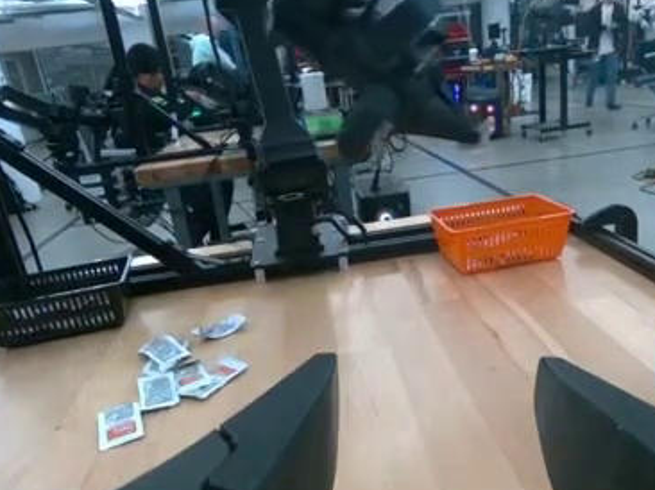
In the photo, the small packet located at (x=120, y=421) is found to the left of the gripper.
Seen from the camera, the small packet located at (x=120, y=421) lies at a depth of 18.0 inches.
